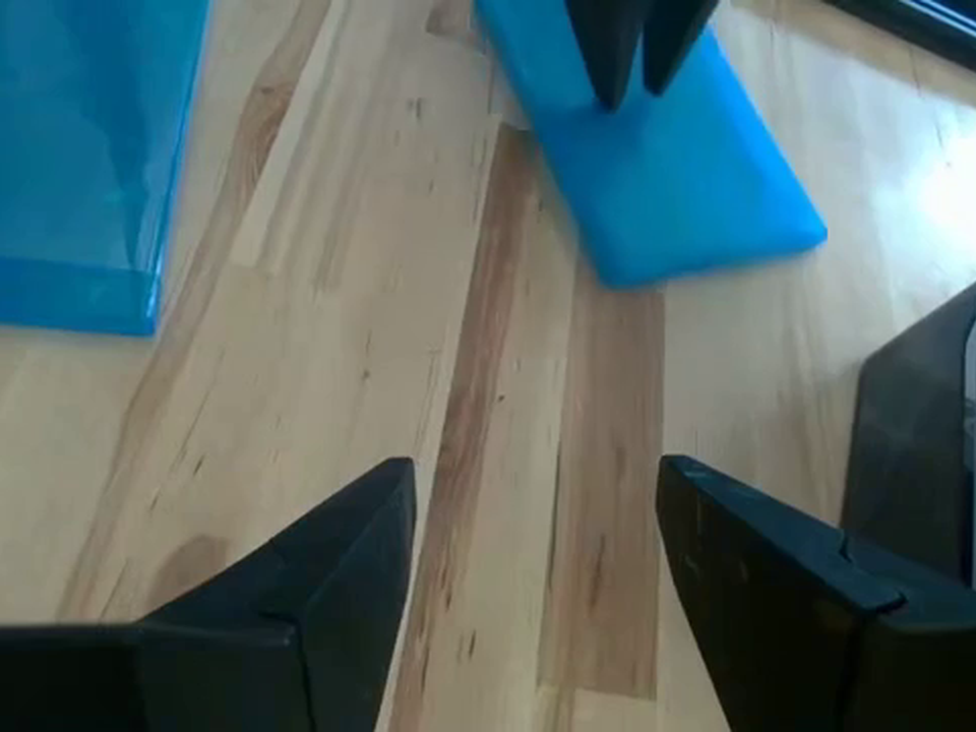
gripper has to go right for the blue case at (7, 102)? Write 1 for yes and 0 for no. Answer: 0
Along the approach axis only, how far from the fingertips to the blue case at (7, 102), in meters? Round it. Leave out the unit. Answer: 0.14
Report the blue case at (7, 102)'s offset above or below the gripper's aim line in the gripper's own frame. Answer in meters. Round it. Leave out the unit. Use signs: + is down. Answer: -0.06
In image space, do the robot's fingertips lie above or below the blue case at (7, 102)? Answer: below
